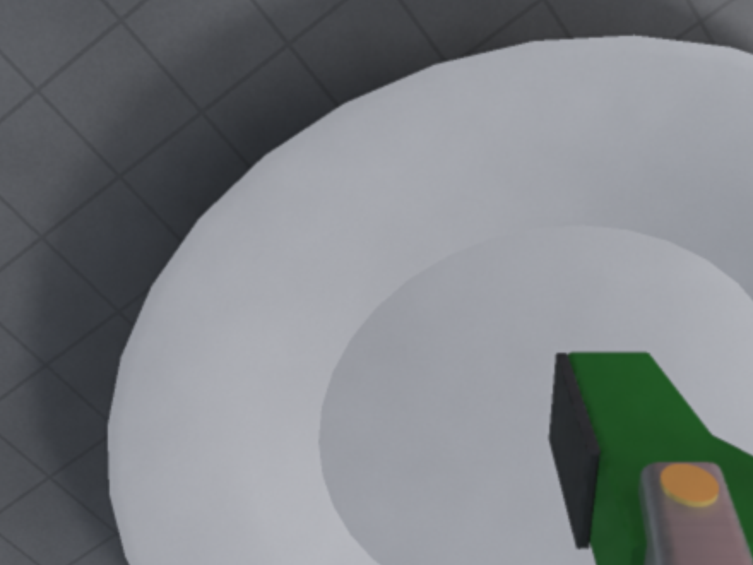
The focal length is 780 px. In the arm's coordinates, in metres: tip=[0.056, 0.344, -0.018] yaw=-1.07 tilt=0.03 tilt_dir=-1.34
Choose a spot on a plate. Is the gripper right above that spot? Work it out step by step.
Plate: pixel (505, 242)
Going straight down, the gripper lands at: (266, 204)
Offset right in the image ≈ 0.048 m
Offset up in the image ≈ -0.015 m
Image right, in the arm's axes = (cos(yaw), sin(yaw)) = (cos(-1.07), sin(-1.07)) = (0.480, -0.877)
Image up, in the arm's axes = (-sin(yaw), cos(yaw)) = (0.877, 0.480)
Move = offset right × image right + offset up × image up = 0.048 × (0.480, -0.877) + (-0.015) × (0.877, 0.480) = (0.010, -0.049) m
New position = tip + move = (0.056, 0.344) + (0.010, -0.049) = (0.066, 0.295) m
Distance to move = √(0.010² + (-0.049)²) = 0.050 m
Lined up (within 0.02 m)? 0.050 ≥ 0.02, so no
